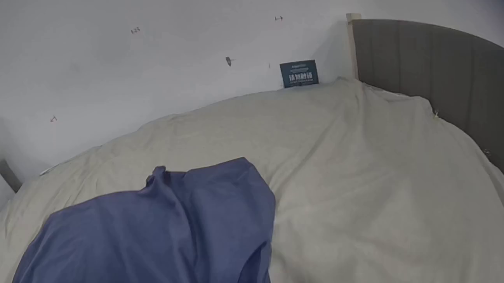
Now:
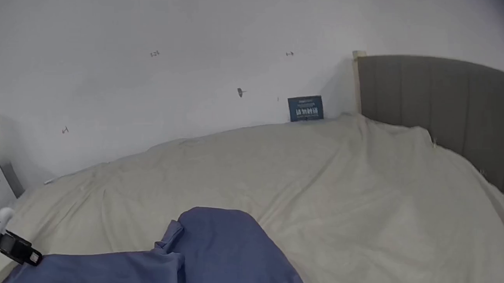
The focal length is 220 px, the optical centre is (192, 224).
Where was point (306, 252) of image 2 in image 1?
[294, 245]
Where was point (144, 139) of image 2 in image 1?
[133, 118]
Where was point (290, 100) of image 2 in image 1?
[282, 66]
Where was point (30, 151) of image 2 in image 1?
[21, 144]
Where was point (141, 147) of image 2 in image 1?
[132, 126]
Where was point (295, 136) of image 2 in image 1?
[287, 106]
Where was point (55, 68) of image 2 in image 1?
[34, 60]
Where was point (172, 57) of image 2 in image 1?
[153, 32]
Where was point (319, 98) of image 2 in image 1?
[313, 63]
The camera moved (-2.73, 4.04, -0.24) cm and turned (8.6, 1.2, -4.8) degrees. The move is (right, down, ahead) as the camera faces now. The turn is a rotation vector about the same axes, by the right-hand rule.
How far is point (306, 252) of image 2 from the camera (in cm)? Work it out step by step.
Match in image 1: (294, 245)
Lens distortion: too large to triangulate
Estimated depth ≈ 26.5 cm
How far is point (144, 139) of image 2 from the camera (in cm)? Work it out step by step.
Match in image 1: (133, 118)
Lens distortion: too large to triangulate
Estimated depth ≈ 107.7 cm
